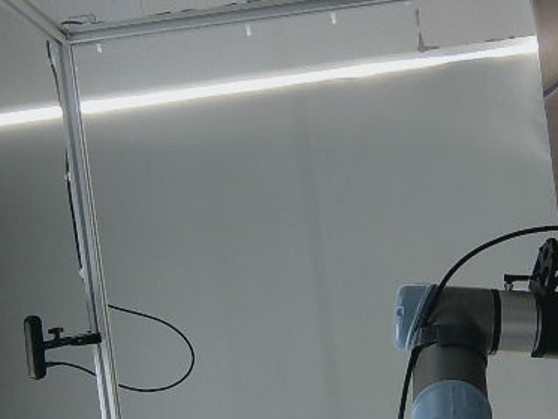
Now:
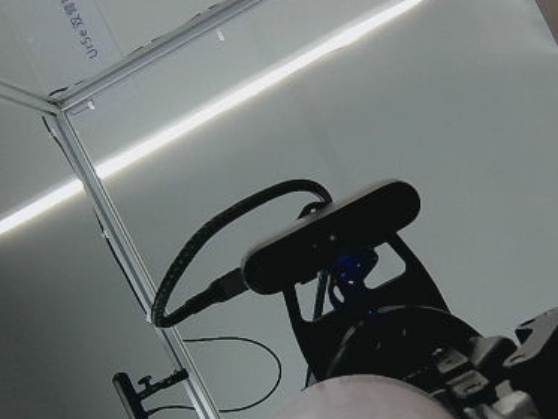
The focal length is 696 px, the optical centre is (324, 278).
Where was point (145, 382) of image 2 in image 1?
[56, 333]
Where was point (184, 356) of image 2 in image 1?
[103, 321]
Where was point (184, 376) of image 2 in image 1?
[97, 340]
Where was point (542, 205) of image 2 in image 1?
hidden
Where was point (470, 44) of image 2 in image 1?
[471, 120]
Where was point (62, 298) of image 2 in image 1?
out of view
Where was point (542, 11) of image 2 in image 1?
[548, 122]
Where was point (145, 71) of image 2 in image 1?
[164, 35]
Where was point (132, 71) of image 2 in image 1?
[151, 31]
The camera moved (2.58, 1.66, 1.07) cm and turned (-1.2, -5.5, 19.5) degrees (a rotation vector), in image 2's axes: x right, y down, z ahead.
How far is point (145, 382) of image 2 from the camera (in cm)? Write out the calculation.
Same point in image 1: (56, 333)
Lens distortion: small
Without the rotation = (56, 333) rotated by (1.2, 5.5, -19.5) degrees = (159, 390)
Parallax in x = 159 - 145 = 14 px
Pixels from centre = 159 - 324 = -165 px
Depth = (focal length × move right - pixels from centre × move ahead) / parallax = (696 × 2.58 - (-165) × 1.07) / 14 = (1795.68 - (-176.55)) / 14 = 1972.23 / 14 = 140.9 cm
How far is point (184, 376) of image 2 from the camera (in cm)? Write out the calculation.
Same point in image 1: (97, 340)
Lens distortion: small
Without the rotation = (97, 340) rotated by (1.2, 5.5, -19.5) degrees = (198, 383)
Parallax in x = 198 - 184 = 14 px
Pixels from centre = 198 - 324 = -126 px
Depth = (focal length × move right - pixels from centre × move ahead) / parallax = (696 × 2.58 - (-126) × 1.07) / 14 = (1795.68 - (-134.82)) / 14 = 1930.5 / 14 = 137.9 cm
